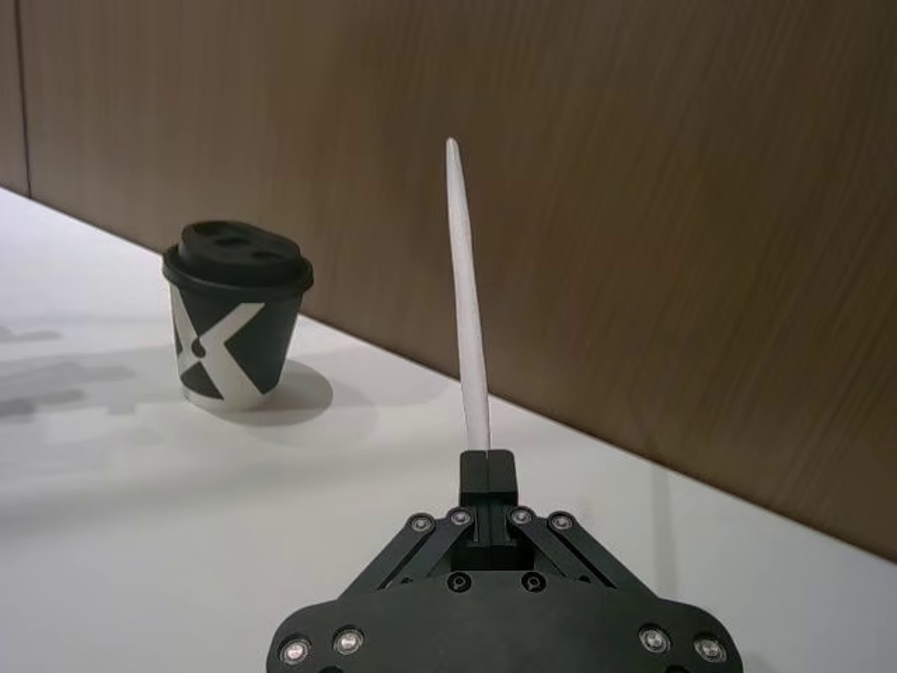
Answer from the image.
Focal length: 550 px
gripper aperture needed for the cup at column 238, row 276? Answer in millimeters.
About 75 mm
